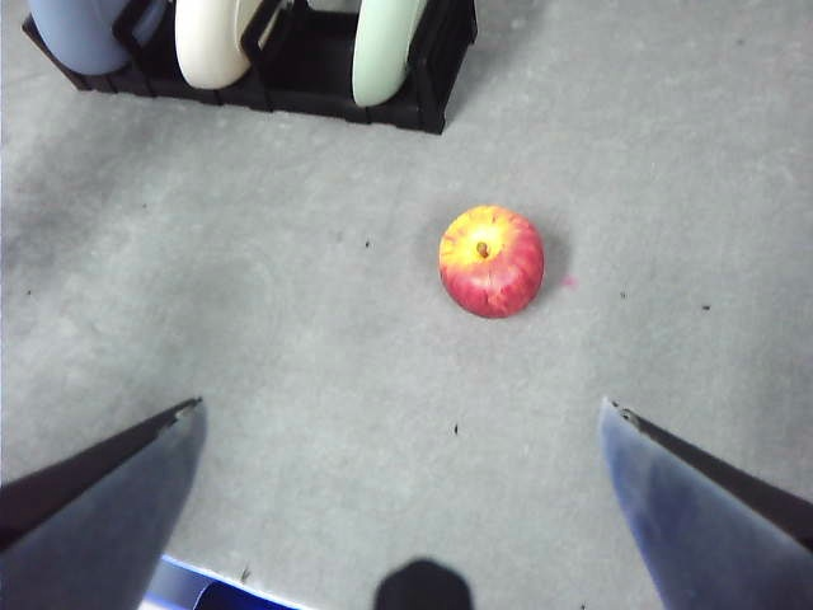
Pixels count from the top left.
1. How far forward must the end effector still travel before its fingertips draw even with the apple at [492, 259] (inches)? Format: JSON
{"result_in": 9.1}
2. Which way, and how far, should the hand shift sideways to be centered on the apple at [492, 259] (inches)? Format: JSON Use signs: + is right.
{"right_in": 1.9}
